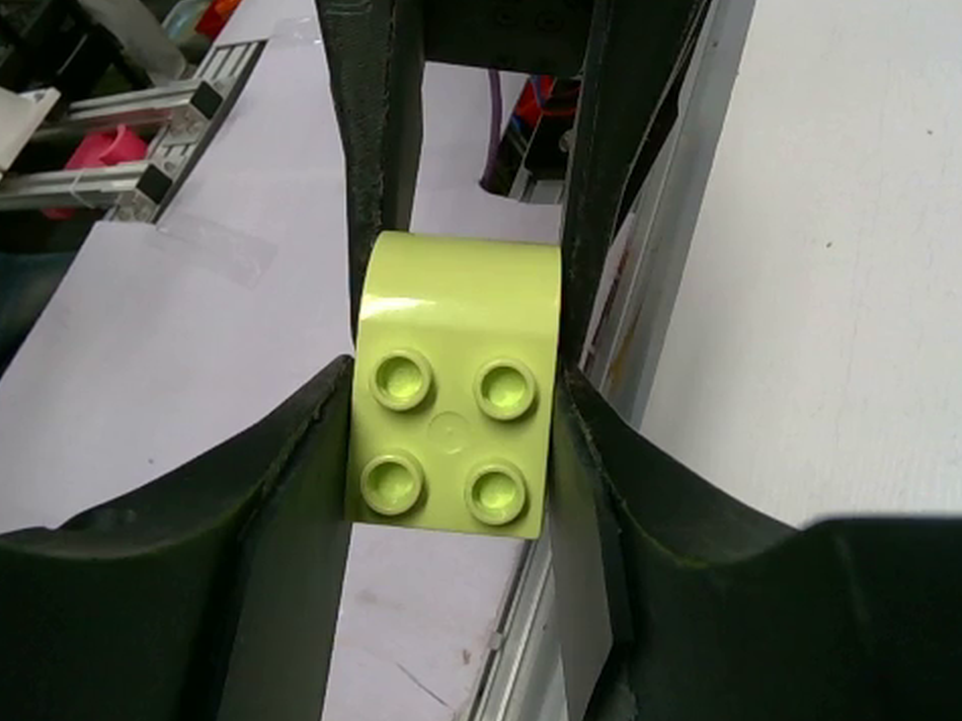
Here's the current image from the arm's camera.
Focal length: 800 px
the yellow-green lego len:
0.05 m
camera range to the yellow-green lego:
0.12 m
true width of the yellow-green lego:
0.03 m
